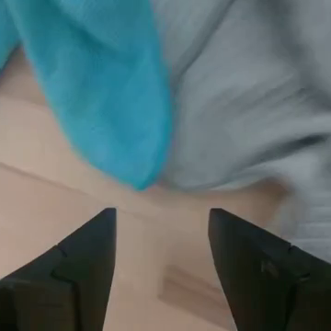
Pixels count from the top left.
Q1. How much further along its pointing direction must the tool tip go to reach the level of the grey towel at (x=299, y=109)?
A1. Around 2.1 inches to go.

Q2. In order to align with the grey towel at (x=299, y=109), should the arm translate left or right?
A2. I'm going with right.

